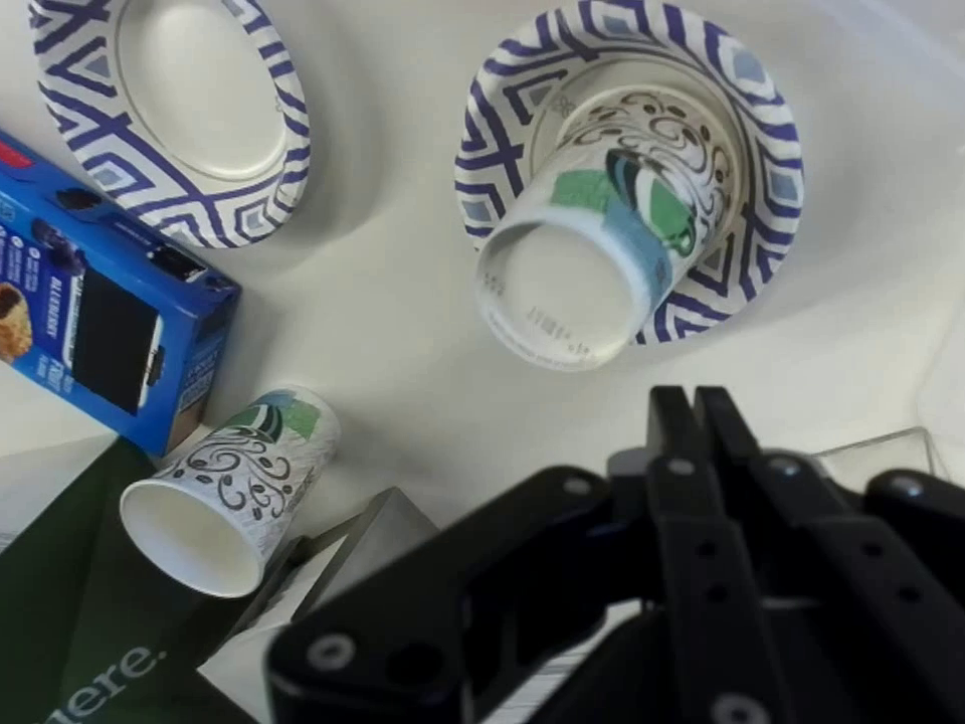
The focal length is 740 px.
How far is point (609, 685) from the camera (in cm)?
8.3
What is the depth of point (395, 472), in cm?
50.8
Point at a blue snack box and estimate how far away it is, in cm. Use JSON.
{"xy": [43, 273], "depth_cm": 43.4}
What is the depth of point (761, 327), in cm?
36.9
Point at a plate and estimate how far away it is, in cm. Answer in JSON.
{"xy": [172, 92], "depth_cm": 38.8}
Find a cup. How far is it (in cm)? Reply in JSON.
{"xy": [257, 484], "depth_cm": 41.6}
